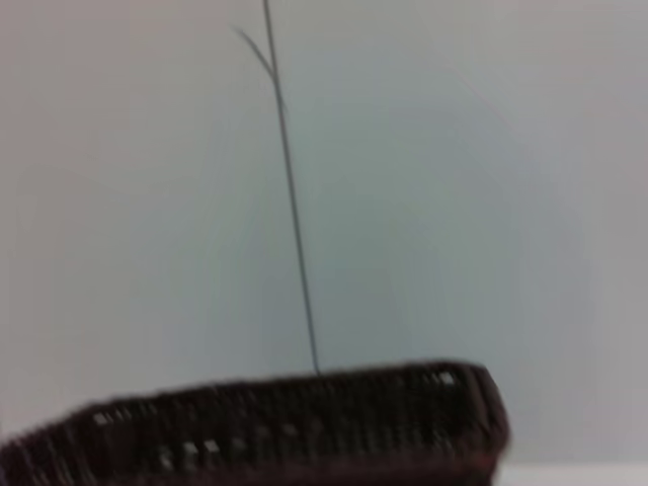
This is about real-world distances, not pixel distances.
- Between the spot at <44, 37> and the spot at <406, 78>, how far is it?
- 378 mm
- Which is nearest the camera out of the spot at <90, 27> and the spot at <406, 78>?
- the spot at <406, 78>
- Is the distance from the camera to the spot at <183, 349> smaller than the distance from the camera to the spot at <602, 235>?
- nope
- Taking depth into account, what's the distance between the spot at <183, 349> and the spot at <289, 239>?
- 159 mm
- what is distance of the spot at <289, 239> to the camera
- 565 mm
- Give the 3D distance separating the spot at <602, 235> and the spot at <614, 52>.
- 140 mm
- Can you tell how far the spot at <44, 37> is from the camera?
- 628 mm
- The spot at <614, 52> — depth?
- 470 mm
